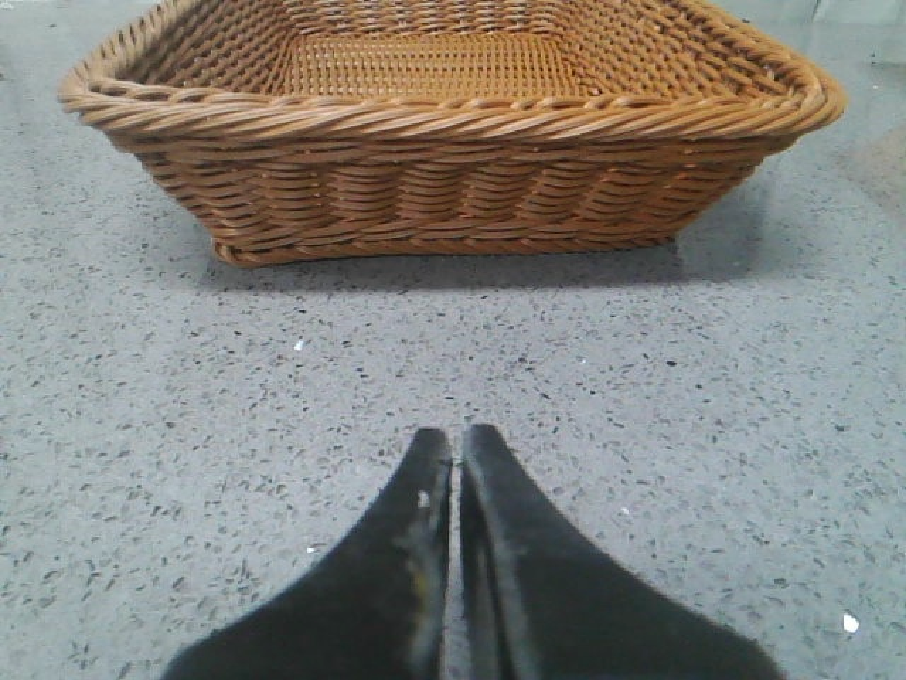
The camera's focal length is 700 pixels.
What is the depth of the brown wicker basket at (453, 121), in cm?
20.7
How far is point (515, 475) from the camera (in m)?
0.09
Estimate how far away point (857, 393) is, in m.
0.20
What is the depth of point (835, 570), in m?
0.16
